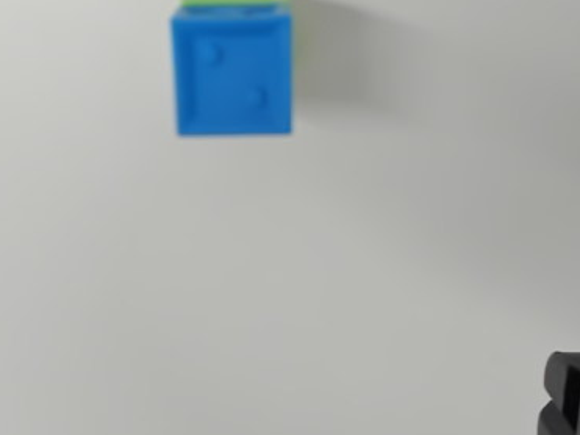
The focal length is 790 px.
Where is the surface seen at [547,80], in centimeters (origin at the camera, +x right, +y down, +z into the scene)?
(14.8, -7.9, 46.2)

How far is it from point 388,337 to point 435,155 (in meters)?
0.121

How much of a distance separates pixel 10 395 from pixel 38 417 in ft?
0.077

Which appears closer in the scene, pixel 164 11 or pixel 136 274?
pixel 164 11

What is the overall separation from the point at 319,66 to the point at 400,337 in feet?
0.595

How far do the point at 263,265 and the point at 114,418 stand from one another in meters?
0.144

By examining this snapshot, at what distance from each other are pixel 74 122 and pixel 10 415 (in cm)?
20.2

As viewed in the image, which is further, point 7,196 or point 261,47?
point 7,196

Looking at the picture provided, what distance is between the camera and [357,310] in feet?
1.658

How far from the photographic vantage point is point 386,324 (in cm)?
51.0

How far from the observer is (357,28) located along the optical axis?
446 millimetres

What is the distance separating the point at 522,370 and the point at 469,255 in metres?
0.088

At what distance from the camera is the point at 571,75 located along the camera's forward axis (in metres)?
0.462

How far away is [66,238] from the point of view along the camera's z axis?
18.87 inches

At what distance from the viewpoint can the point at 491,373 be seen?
1.723 feet

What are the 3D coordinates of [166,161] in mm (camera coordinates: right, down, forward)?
(-73, -33, 466)

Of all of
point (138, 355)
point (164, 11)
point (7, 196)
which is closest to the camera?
point (164, 11)

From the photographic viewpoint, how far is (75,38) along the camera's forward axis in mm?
439

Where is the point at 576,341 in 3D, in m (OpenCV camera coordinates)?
(0.180, 0.078, 0.521)

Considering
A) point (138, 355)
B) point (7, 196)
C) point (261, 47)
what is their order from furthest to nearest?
point (138, 355) > point (7, 196) > point (261, 47)

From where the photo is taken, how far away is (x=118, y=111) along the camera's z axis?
455mm

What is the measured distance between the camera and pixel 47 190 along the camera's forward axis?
0.468m

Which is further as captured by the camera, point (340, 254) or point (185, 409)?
point (185, 409)
